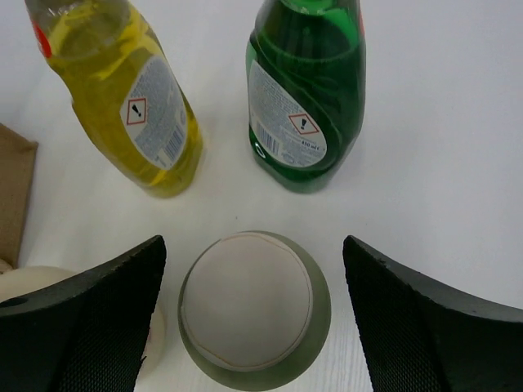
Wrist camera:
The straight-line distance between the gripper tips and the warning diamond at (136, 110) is 11.6 cm.
